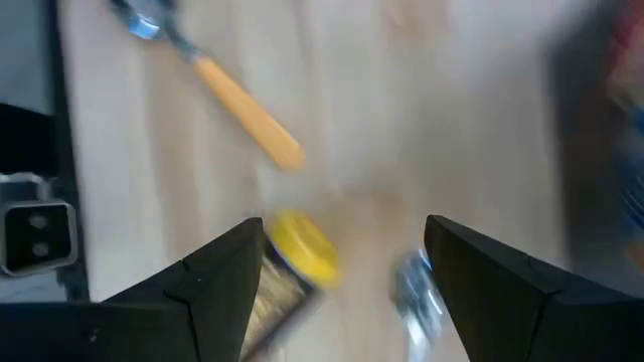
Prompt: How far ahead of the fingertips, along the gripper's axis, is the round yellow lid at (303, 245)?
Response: It's 4.2 centimeters.

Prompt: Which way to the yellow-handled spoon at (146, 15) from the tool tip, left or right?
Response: The yellow-handled spoon at (146, 15)? left.

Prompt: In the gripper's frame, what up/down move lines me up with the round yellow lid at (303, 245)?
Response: The gripper's vertical error to the round yellow lid at (303, 245), expressed in its own frame, is 3.0 centimeters down.

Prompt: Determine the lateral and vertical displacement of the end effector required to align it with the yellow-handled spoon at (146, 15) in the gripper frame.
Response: Go 12.9 centimeters to the left and 8.2 centimeters up.

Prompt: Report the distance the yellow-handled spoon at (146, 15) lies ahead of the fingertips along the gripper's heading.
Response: 15.0 centimeters or so.

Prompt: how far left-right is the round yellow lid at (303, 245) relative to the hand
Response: I'd say 1.9 centimeters to the left.

